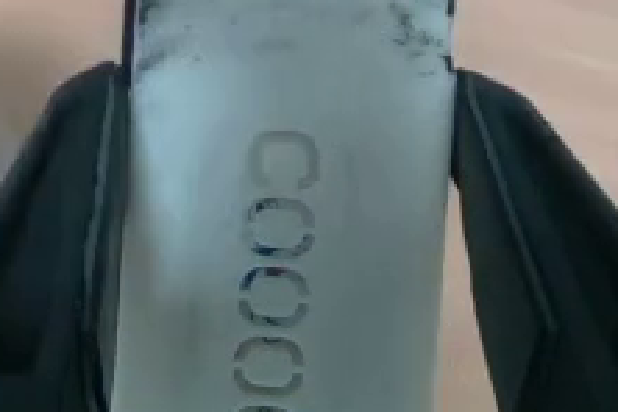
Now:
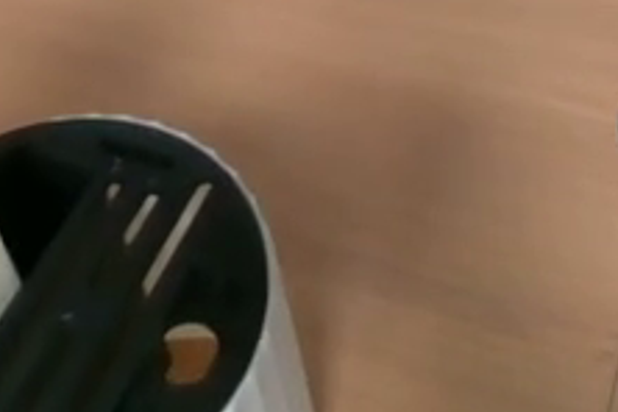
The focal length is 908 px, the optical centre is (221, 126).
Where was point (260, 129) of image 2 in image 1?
[54, 63]
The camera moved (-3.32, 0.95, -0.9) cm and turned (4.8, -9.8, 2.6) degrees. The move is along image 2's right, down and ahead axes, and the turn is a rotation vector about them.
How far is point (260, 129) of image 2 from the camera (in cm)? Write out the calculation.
In image 1: (54, 63)
Lens distortion: small
With the camera's turn undone = (54, 63) rotated by (-4.8, 9.8, -2.6) degrees = (210, 144)
Shift in x = 210 - 260 = -50 px
Pixels from centre = 210 - 221 = -11 px
Depth = (focal length · move right - pixels from centre · move ahead) / shift = (908 · (-3.32) - (-11) · (-0.9)) / (-50) = (-3014.56 - 9.9) / (-50) = -3024.46 / (-50) = 60.5 cm
